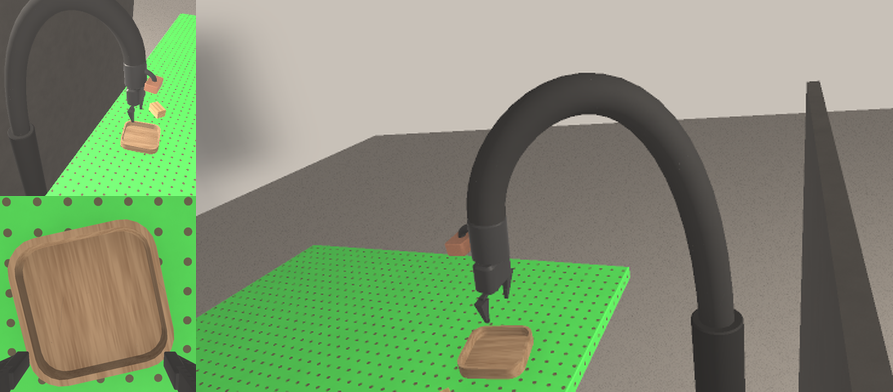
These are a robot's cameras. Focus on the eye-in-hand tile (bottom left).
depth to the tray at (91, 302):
22 cm
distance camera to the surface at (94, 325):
22 cm
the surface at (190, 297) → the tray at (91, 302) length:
9 cm
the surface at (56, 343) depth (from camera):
22 cm
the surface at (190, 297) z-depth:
22 cm
